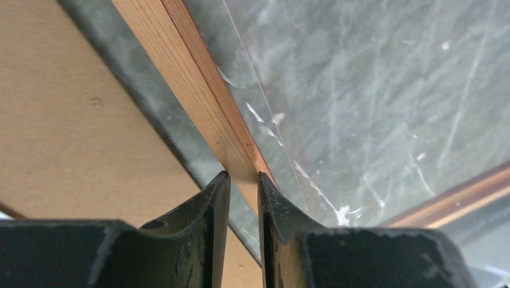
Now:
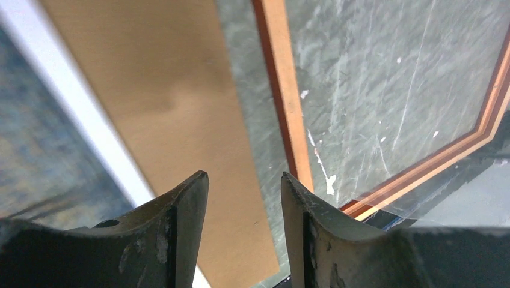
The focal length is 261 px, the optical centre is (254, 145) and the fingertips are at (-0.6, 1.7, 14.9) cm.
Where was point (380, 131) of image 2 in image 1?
[417, 147]
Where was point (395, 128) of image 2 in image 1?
[442, 139]
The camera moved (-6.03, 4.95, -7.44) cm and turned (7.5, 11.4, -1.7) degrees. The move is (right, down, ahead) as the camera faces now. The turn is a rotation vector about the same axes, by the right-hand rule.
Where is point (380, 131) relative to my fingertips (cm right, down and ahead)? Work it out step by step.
Match in image 1: (417, 147)
Lens distortion: small
Corrected for the turn = (417, 147) rotated by (-7.5, -11.4, 1.7) degrees = (353, 183)
Disparity in y = 183 − 131 = 52 px
Pixels from centre = 183 − 145 = 38 px
Depth = (focal length × move down − pixels from centre × move ahead) / disparity = (261 × 4.95 − 38 × (-7.44)) / 52 = (1291.95 − (-282.72)) / 52 = 1574.67 / 52 = 30.3 cm
Right of the camera ≈ 14.8 cm
Down from the camera ≈ -1.6 cm
From the fingertips = (right, down, depth) − fingertips = (14.8, -1.6, 30.3) − (-0.6, 1.7, 14.9) = (15.4, -3.3, 15.4) cm
Between the fingers? no
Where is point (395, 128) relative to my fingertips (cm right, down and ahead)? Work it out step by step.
Match in image 1: (442, 139)
Lens distortion: small
Corrected for the turn = (442, 139) rotated by (-7.5, -11.4, 1.7) degrees = (373, 176)
Disparity in y = 176 − 128 = 48 px
Pixels from centre = 176 − 145 = 31 px
Depth = (focal length × move down − pixels from centre × move ahead) / disparity = (261 × 4.95 − 31 × (-7.44)) / 48 = (1291.95 − (-230.64)) / 48 = 1522.59 / 48 = 31.7 cm
Right of the camera ≈ 17.3 cm
Down from the camera ≈ -2.2 cm
From the fingertips = (right, down, depth) − fingertips = (17.3, -2.2, 31.7) − (-0.6, 1.7, 14.9) = (17.9, -3.9, 16.8) cm
Between the fingers? no
